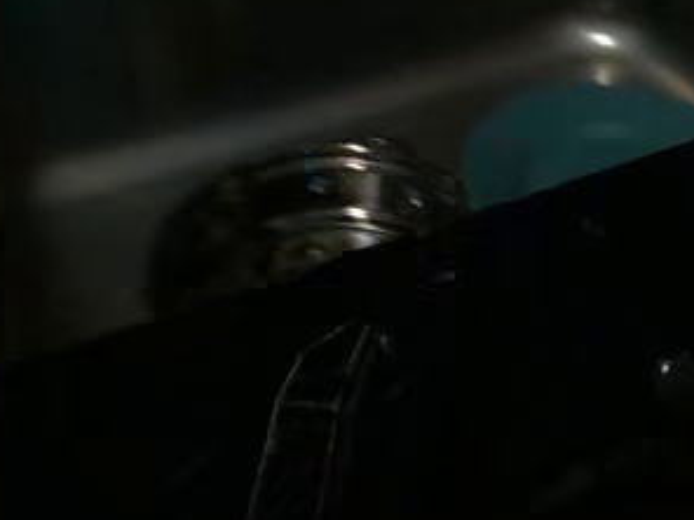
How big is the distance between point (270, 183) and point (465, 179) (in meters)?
0.10

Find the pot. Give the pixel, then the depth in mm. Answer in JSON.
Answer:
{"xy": [305, 204], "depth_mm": 485}

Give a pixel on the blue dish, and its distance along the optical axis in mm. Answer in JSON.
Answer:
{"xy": [587, 137], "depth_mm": 524}

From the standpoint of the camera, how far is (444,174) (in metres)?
0.49

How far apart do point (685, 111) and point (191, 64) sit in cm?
29.0

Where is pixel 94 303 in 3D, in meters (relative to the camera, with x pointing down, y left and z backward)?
(0.022, 0.127, -0.503)

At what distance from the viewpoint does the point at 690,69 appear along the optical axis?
577mm

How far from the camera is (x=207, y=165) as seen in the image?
57.2 centimetres

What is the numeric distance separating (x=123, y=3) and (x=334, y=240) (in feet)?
0.57

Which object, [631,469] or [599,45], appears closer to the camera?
[631,469]

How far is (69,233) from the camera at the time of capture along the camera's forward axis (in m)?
0.54

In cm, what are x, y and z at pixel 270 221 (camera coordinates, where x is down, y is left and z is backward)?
(-2.0, 3.7, -48.0)

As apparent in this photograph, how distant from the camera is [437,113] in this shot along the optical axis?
594mm

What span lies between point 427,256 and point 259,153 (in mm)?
433

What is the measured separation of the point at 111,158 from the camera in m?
0.56

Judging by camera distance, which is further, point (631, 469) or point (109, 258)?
point (109, 258)

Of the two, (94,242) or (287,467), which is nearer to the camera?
(287,467)

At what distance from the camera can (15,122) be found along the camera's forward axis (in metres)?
0.53

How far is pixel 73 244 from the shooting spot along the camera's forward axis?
1.745 ft
